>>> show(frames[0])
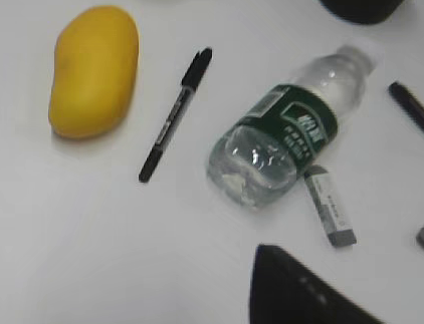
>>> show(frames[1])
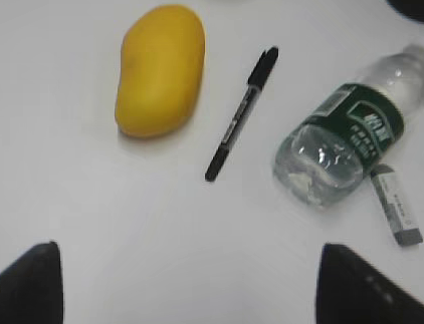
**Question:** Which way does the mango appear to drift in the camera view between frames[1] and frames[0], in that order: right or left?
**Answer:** left

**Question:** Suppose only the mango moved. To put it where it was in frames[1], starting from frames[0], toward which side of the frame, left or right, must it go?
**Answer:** right

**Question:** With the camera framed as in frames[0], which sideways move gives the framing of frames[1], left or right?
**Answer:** left

